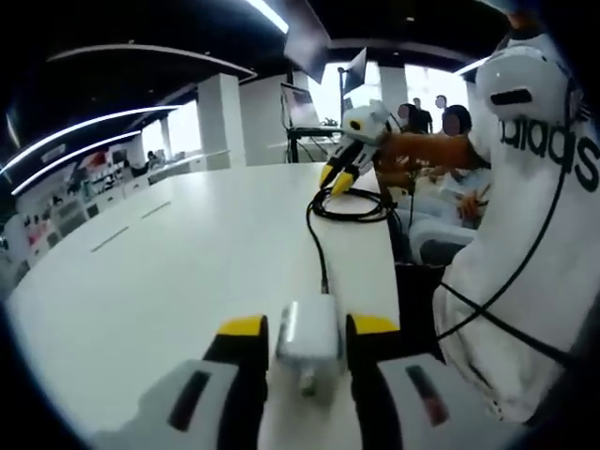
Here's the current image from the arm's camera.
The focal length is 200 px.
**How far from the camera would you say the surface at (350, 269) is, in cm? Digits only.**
19.6

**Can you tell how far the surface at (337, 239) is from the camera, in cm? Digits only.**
25.0

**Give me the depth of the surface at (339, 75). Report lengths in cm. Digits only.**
135.0

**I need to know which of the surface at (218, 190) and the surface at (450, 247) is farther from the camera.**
surface at (218, 190)

